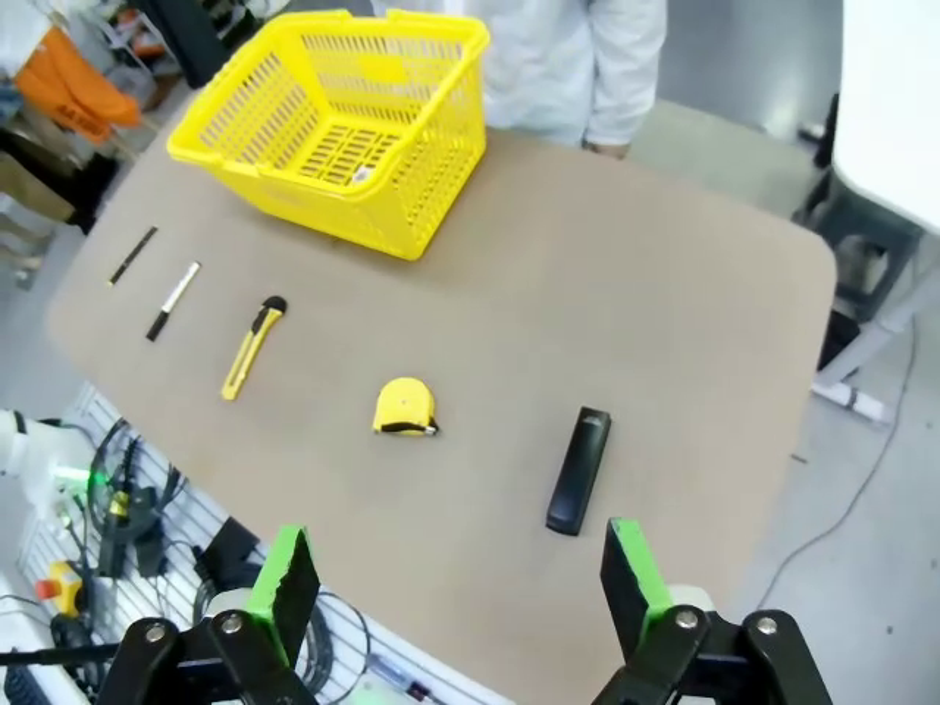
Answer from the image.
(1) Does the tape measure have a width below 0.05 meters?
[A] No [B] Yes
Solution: [A] No
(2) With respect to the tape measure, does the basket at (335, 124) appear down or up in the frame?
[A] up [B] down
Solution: [A] up
